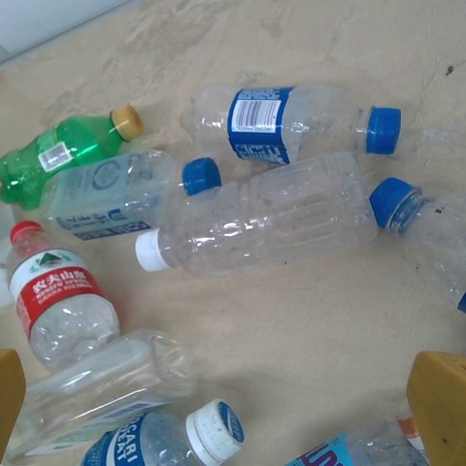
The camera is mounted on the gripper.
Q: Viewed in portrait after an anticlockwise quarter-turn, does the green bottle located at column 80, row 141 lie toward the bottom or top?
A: Bottom.
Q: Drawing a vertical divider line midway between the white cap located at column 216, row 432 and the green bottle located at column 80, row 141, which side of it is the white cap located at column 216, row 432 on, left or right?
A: Right.
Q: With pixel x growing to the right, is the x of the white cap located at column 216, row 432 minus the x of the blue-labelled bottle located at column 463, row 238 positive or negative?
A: Negative.
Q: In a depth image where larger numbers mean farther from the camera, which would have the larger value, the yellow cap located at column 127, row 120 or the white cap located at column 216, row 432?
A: The yellow cap.
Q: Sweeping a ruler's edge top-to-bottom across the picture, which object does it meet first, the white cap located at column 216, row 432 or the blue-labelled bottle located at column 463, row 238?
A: The blue-labelled bottle.
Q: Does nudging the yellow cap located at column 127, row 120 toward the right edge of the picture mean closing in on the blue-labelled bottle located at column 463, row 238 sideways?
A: Yes.
